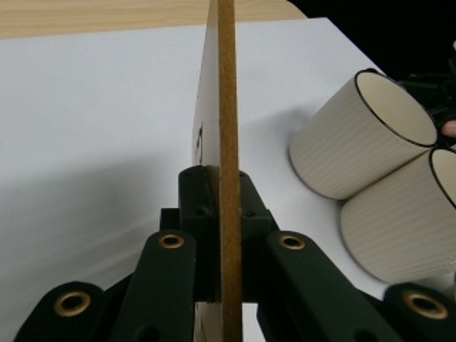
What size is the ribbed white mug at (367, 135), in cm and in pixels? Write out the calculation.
Physical size ≈ 12.4 cm
Edges: (314, 189), (410, 94)
Size in pixels = √((410 − 314)² + (189 − 94)²) = 135 px
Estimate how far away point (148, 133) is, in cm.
26.9
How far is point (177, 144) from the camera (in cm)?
27.4
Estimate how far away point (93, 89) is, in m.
0.274
